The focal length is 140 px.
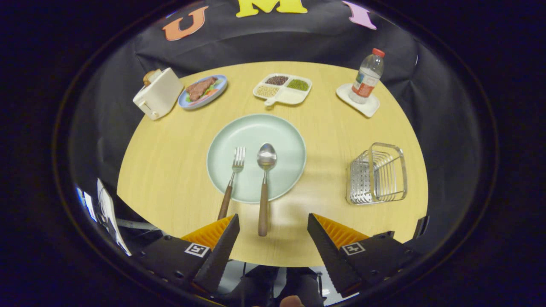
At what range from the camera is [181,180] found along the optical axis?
0.278 m

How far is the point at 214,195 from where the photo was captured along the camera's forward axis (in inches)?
10.22

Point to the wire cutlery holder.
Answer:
(377, 175)

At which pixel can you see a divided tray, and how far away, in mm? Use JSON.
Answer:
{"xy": [282, 88], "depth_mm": 371}

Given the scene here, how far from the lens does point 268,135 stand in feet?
0.997

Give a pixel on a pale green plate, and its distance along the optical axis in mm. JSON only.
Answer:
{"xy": [281, 132], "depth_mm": 302}

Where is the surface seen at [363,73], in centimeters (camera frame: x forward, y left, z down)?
(24.3, -23.4, -25.7)

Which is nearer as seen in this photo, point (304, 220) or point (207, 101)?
point (304, 220)

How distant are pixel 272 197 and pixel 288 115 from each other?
0.754 ft

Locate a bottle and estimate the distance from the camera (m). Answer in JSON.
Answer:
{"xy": [367, 76], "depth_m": 0.243}

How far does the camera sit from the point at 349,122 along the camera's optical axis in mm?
316

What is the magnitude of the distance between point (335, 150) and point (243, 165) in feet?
0.656

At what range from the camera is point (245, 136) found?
0.307 m

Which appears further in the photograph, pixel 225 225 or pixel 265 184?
pixel 265 184

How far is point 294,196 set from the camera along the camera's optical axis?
0.811 ft

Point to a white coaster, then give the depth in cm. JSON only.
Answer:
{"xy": [357, 102], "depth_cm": 34.7}

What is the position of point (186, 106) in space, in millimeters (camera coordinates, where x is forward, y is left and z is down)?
(356, 302, -192)

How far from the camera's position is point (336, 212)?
0.224 meters

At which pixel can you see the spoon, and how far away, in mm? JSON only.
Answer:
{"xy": [264, 187], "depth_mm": 237}

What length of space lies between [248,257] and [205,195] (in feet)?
0.582

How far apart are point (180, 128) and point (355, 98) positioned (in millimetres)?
563

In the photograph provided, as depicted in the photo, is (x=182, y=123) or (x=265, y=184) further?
(x=182, y=123)

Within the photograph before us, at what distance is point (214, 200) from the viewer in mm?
255
